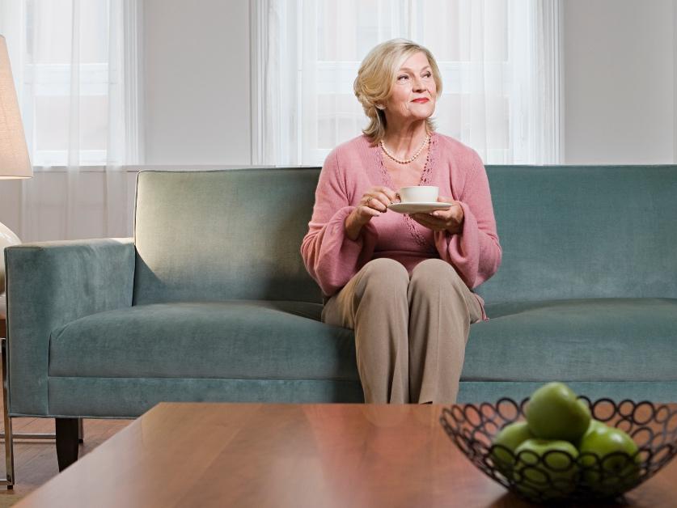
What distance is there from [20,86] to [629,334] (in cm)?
333

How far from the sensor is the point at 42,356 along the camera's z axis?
7.10 feet

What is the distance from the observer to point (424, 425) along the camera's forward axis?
1.21 m

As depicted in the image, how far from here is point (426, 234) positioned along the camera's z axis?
2285 millimetres

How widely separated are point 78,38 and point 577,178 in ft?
8.83

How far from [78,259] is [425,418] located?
1317 mm

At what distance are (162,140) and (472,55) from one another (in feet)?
5.10

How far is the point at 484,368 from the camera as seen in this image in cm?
201

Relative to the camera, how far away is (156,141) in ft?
14.3

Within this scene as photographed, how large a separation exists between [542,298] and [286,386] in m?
0.84

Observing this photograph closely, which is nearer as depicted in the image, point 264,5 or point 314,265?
point 314,265

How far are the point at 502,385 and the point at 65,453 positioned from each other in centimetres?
109

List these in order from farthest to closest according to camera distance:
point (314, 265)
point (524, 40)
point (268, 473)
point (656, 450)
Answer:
point (524, 40) > point (314, 265) > point (268, 473) > point (656, 450)

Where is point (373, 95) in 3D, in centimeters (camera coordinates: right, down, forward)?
(9, -43, 237)

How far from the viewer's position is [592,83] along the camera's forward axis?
13.8 ft

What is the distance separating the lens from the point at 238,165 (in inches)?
171

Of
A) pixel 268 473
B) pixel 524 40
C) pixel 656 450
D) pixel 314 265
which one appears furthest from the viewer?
pixel 524 40

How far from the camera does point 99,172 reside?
171 inches

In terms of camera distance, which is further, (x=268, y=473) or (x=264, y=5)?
(x=264, y=5)

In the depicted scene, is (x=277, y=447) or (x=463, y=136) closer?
(x=277, y=447)

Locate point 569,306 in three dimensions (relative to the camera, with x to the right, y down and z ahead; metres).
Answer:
(0.59, 0.14, 2.25)

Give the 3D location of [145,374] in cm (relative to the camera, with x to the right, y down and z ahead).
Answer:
(-45, 29, 213)

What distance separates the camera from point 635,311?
2.11 meters
